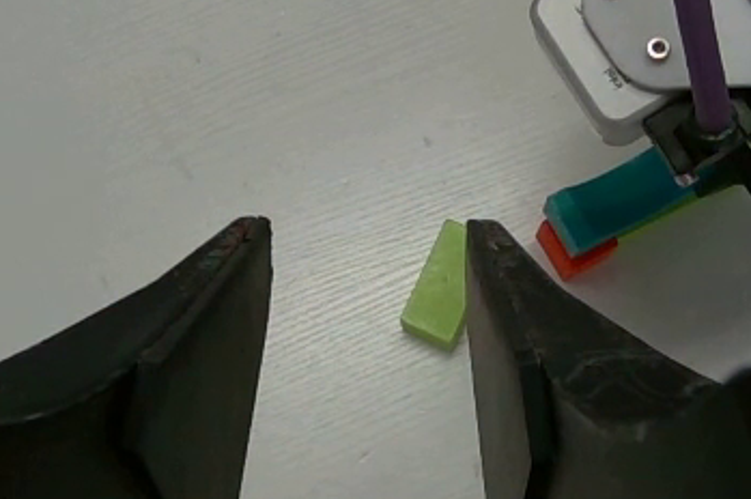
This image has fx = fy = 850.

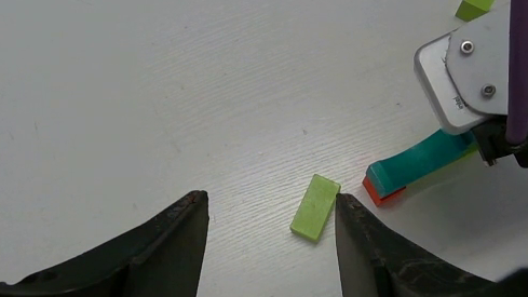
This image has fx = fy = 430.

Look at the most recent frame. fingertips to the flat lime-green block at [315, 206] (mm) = 202
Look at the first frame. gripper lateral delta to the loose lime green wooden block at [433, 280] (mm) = right 21
